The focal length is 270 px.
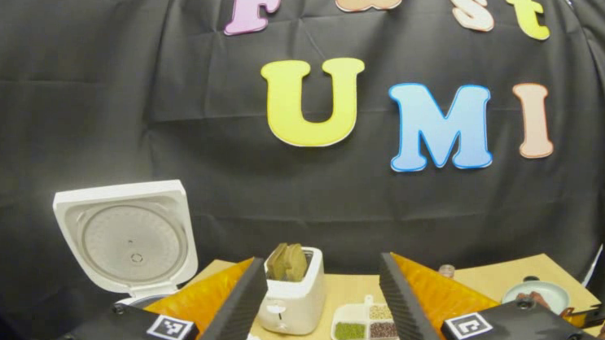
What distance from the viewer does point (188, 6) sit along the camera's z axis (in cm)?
86.1

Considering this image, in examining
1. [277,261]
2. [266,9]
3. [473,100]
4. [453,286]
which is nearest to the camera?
[453,286]

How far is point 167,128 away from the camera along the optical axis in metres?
0.936

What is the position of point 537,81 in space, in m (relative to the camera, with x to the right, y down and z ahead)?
(0.881, -0.353, 0.619)

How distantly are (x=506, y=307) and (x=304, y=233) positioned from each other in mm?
865

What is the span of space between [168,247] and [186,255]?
0.157ft

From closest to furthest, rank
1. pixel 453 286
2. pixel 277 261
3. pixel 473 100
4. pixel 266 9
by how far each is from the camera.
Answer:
pixel 453 286
pixel 277 261
pixel 473 100
pixel 266 9

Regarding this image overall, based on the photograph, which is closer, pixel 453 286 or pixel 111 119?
pixel 453 286

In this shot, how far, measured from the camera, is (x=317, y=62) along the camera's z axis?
81.3cm

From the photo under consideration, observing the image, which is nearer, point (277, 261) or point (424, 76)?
point (277, 261)

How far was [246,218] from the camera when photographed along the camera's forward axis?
934 mm

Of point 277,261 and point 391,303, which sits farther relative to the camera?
point 277,261

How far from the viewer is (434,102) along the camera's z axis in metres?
0.743

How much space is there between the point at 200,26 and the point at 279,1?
352mm

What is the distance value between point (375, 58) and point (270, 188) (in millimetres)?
622

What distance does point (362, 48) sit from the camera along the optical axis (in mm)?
771

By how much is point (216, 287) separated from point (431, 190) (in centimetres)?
81.2

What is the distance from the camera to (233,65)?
0.864m

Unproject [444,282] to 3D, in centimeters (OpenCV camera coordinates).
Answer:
(6.9, 6.6, 10.4)

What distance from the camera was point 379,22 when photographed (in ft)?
2.415

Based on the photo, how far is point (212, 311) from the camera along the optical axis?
93 millimetres

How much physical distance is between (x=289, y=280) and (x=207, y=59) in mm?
901

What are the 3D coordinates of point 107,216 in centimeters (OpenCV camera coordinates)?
(-33.4, 10.0, 34.5)
